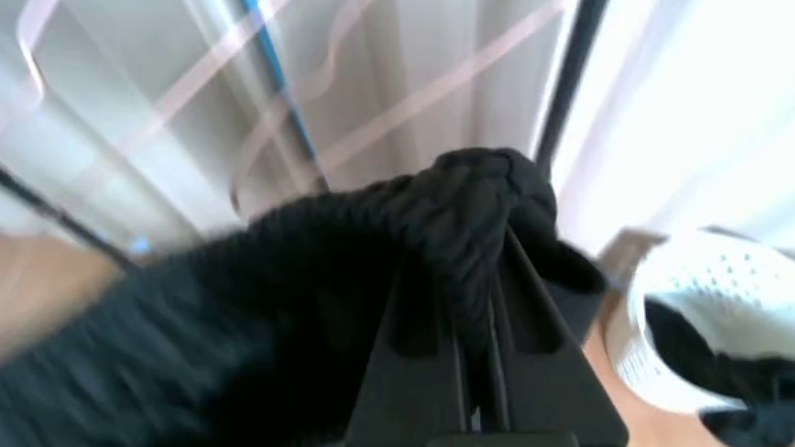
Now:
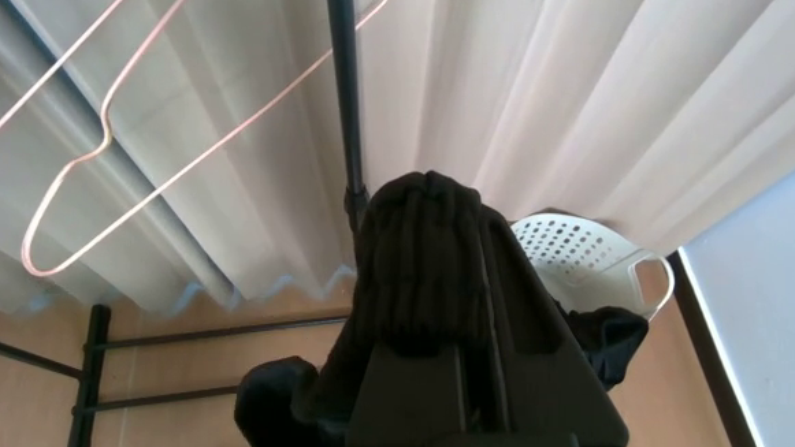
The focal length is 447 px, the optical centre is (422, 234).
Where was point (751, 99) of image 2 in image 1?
out of view
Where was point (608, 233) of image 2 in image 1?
[791, 267]
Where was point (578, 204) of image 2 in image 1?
[756, 226]
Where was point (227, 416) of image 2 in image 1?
hidden
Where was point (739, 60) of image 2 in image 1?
out of view
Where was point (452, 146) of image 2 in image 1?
[626, 143]
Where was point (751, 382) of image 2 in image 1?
out of view
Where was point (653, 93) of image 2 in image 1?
out of view
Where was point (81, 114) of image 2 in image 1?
[263, 75]
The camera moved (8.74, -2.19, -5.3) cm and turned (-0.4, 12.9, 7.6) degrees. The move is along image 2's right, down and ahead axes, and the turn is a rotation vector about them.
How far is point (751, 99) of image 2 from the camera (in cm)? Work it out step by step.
In image 1: out of view, so can't triangulate
Depth by eye ≈ 79.5 cm
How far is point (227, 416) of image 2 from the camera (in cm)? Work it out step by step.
In image 1: hidden, so can't triangulate
Depth by eye ≈ 119.5 cm
